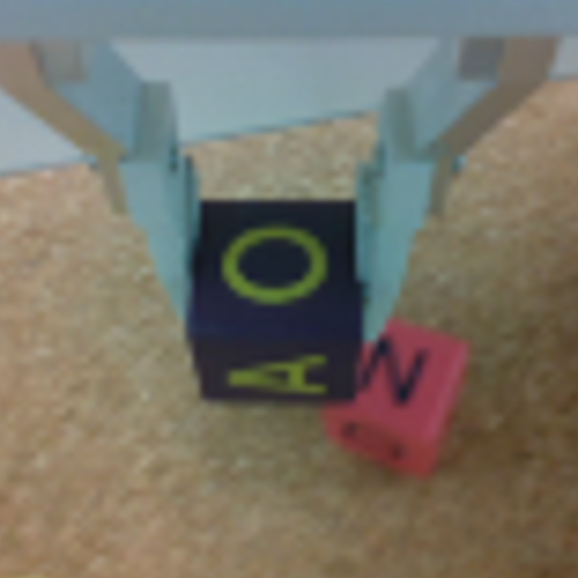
Input: Tell me if the surface at (11, 463) is farther away than the surface at (522, 144).
Options: No | Yes
Output: No
Input: Which one is closer to the lens, the surface at (226, 70) or the surface at (522, 396), in this image?
Options: the surface at (226, 70) | the surface at (522, 396)
Output: the surface at (522, 396)
Input: How far off is the surface at (485, 515) from whoever took this picture?
Options: 16 cm | 37 cm | 10 cm | 24 cm
Output: 24 cm
Input: In this photo, does the surface at (174, 455) lie less than 60 cm from the point the shot was taken from?
Options: Yes | No
Output: Yes
Input: 10 cm — is the surface at (144, 544) closer than that to the camera?
Options: No | Yes
Output: No
Input: What's the 3D distance the surface at (11, 463) to the surface at (522, 144)?
Options: 15 cm | 22 cm
Output: 22 cm
